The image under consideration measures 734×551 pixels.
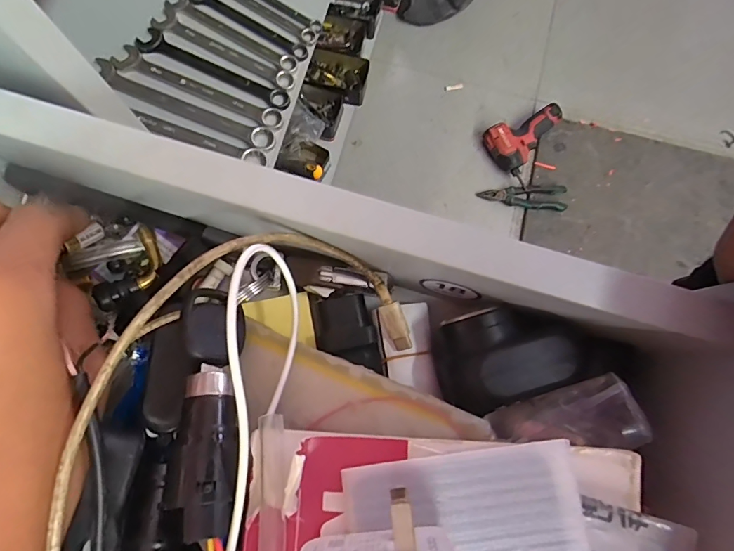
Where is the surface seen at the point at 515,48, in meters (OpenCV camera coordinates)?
(0.395, -0.604, 1.090)

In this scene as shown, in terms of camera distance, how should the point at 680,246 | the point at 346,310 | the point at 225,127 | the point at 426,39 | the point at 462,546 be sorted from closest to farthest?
the point at 462,546 < the point at 346,310 < the point at 225,127 < the point at 680,246 < the point at 426,39

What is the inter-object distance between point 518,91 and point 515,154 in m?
0.223

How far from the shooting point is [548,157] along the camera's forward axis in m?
1.027

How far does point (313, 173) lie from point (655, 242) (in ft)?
2.792

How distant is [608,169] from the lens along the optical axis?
106.5 cm

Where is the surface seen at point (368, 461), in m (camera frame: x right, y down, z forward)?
(0.000, 0.066, 0.145)

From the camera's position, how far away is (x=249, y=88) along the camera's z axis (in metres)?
0.478

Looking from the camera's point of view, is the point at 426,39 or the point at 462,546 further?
the point at 426,39

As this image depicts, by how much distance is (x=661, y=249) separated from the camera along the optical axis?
3.314 feet

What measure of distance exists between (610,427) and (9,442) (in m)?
0.204

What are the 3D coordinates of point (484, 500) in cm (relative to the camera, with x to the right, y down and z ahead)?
(4.0, 7.6, 13.8)

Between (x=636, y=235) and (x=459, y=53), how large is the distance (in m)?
0.656

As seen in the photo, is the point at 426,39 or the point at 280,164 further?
the point at 426,39

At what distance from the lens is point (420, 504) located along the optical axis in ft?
0.453

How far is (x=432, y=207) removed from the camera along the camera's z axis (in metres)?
0.998

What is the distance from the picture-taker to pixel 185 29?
49.9 cm

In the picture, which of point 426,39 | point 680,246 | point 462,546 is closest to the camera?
point 462,546

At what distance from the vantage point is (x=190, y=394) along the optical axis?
147mm

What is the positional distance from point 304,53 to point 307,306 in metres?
0.413

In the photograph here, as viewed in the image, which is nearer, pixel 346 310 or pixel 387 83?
pixel 346 310

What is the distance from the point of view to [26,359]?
12.5cm

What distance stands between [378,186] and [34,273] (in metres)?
0.907
